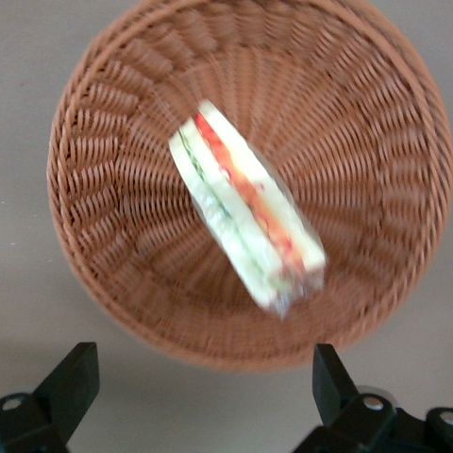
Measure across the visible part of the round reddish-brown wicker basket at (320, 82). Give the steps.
Real size ≈ 28.9 cm
Edges: (48, 184), (451, 184)
Size in the image = 451 − 48 = 403 px
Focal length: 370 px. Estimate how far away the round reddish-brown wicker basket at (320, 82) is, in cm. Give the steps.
Depth = focal length × real size ÷ size in the image = 370 × 28.9 ÷ 403 = 26.5 cm
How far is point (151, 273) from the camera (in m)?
0.33
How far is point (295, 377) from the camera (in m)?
0.37
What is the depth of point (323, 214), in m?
0.31
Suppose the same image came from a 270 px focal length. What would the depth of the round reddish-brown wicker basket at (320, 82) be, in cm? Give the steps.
Depth = focal length × real size ÷ size in the image = 270 × 28.9 ÷ 403 = 19.4 cm
